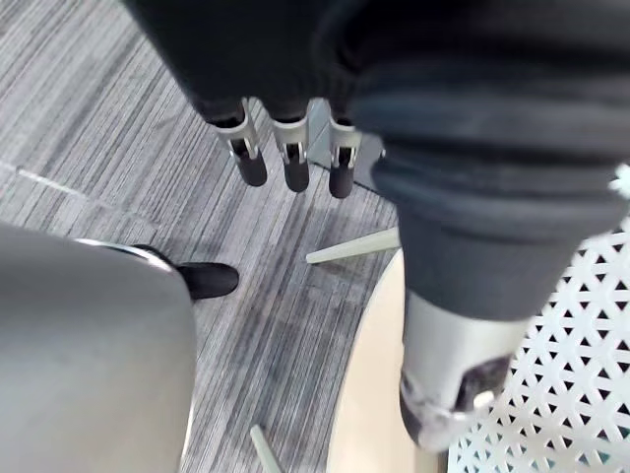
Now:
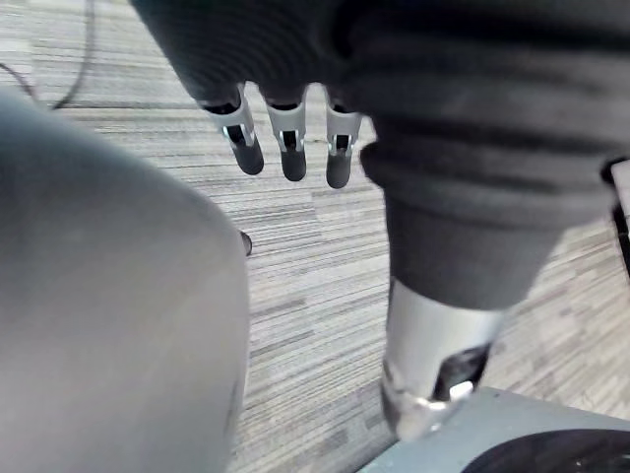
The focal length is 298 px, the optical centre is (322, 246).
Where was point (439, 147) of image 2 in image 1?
on the gripper
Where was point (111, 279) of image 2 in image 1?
out of view
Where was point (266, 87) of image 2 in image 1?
on the gripper
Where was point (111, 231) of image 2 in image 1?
out of view
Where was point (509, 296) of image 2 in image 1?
on the gripper
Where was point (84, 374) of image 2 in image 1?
out of view
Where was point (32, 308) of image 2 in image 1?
out of view
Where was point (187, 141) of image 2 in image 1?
hidden
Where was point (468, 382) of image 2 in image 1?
on the gripper
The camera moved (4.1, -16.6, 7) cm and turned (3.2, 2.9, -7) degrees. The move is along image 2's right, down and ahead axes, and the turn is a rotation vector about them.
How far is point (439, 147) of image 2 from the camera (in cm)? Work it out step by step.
Same point in image 1: it moves with the camera, so can't triangulate
Estimated depth ≈ 5.1 cm
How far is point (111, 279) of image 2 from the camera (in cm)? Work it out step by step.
Same point in image 1: out of view, so can't triangulate
Estimated depth ≈ 9.2 cm
